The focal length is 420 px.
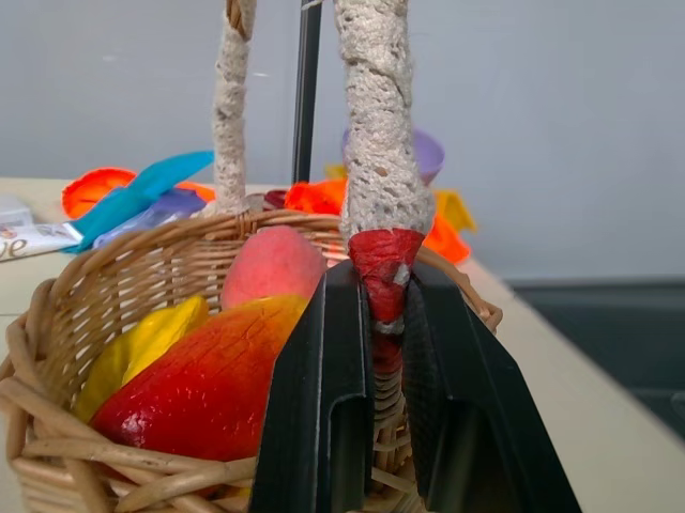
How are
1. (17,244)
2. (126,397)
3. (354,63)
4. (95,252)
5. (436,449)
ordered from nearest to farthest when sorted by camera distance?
(436,449) → (354,63) → (126,397) → (95,252) → (17,244)

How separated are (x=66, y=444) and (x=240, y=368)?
5.3cm

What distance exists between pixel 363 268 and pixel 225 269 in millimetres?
197

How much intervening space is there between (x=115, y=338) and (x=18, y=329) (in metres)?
0.068

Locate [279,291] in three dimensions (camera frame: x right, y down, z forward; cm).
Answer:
(-2.8, 1.7, 20.8)

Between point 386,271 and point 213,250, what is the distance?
0.202 m

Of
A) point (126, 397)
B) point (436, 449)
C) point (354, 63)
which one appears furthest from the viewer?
point (126, 397)

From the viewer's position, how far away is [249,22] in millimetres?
192

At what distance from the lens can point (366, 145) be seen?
8.6 centimetres

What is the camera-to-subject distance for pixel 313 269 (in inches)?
8.80

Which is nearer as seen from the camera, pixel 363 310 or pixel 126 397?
pixel 363 310

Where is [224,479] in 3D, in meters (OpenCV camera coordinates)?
(-0.025, 0.049, 0.093)

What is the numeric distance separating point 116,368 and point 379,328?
16.2 centimetres

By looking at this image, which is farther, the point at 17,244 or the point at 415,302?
the point at 17,244

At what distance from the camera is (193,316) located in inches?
8.53

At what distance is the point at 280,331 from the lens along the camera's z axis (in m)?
0.162

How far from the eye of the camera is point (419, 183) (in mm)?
84

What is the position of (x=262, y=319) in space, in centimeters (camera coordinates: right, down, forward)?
(-2.9, 2.5, 16.7)

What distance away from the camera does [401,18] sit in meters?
0.090

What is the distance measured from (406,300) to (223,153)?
0.627ft

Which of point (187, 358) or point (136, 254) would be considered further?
point (136, 254)

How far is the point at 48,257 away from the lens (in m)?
0.407

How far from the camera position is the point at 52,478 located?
101 millimetres
